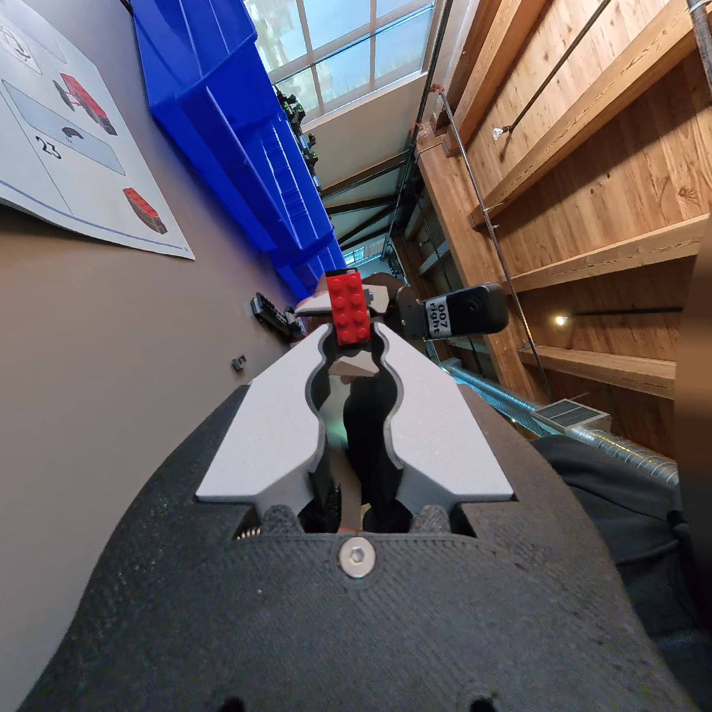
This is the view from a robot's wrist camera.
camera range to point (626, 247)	2.50 m
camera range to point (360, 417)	0.39 m
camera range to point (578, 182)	3.04 m
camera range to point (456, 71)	3.69 m
